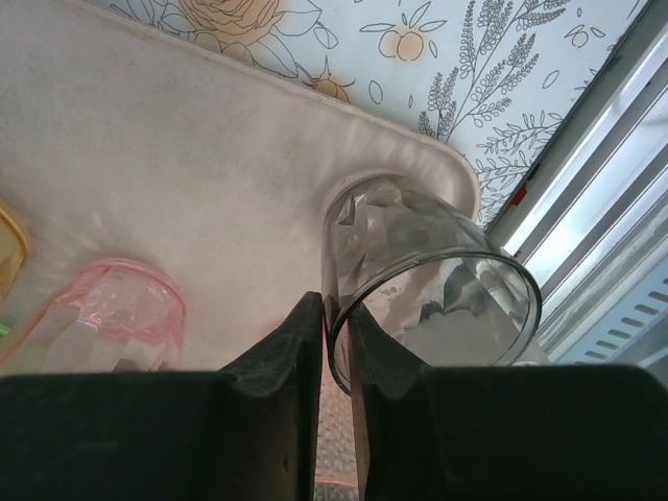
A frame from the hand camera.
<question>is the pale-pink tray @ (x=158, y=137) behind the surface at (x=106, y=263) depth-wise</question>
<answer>No</answer>
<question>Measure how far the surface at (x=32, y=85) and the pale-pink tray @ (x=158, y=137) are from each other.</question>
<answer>Roughly 4.9 cm</answer>
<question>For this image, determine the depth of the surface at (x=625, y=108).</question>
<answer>Roughly 17.8 cm</answer>
